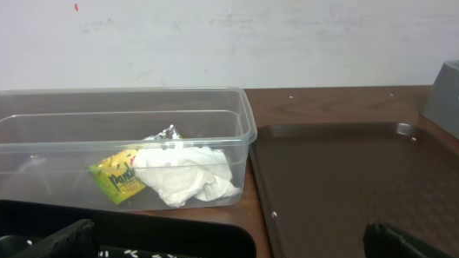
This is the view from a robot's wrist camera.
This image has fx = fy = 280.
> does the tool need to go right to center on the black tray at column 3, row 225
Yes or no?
No.
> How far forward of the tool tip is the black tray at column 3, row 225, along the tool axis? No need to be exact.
Roughly 14 centimetres.
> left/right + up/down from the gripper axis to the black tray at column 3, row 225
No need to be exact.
Left 23 centimetres and down 13 centimetres.
